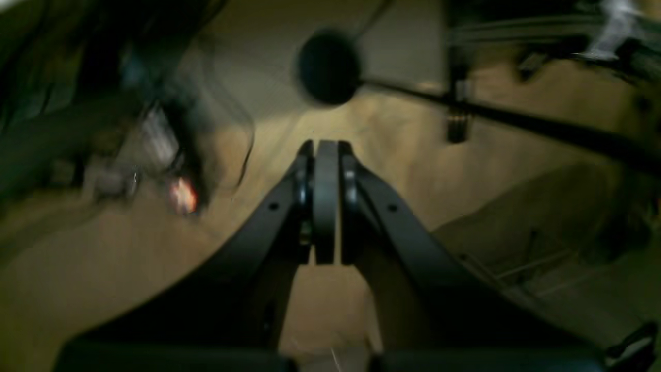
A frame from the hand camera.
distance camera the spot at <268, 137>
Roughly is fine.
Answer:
Roughly 88 cm.
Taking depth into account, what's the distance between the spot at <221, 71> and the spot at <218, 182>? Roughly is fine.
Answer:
Roughly 33 cm.
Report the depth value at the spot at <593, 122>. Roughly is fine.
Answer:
Roughly 124 cm.
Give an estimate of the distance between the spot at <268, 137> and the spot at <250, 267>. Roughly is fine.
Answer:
Roughly 85 cm.
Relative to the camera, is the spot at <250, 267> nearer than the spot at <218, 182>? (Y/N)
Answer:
Y.
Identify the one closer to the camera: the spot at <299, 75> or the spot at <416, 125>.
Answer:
The spot at <299, 75>.
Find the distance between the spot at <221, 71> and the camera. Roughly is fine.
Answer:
Roughly 76 cm.
